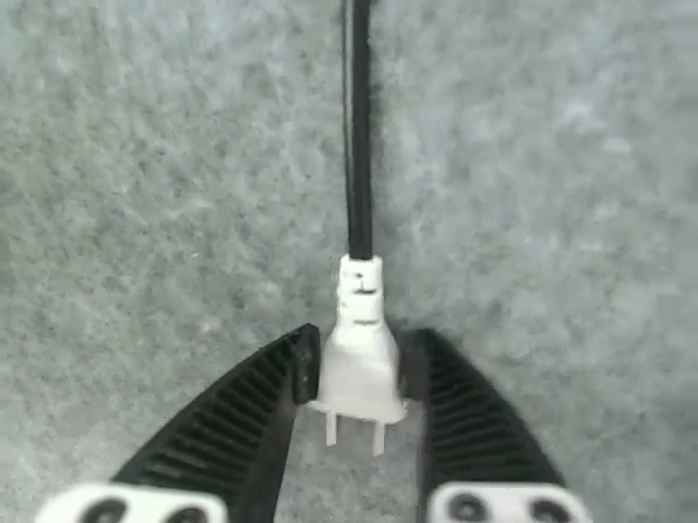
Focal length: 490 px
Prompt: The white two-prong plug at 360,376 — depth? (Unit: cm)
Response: 11.2 centimeters

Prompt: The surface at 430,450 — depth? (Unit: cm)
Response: 8.7 centimeters

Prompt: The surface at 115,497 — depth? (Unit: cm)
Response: 7.3 centimeters

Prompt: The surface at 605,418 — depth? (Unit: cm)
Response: 11.2 centimeters

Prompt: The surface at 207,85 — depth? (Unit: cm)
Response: 11.3 centimeters

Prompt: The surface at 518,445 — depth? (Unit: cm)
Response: 8.8 centimeters

